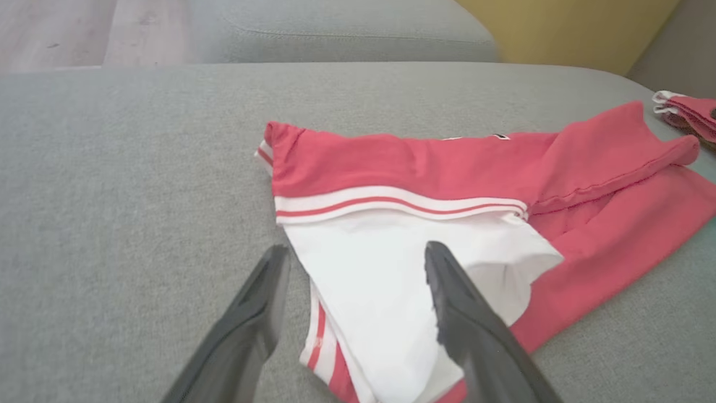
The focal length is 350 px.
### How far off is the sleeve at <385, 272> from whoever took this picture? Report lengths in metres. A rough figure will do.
0.19 metres

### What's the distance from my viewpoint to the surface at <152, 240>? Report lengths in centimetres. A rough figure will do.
19 centimetres

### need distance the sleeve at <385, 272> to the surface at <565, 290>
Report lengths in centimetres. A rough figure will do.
12 centimetres

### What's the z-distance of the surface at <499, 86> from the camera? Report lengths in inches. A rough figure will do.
17 inches

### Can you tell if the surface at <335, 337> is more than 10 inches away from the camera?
no

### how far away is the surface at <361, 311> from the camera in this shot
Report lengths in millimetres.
172 millimetres

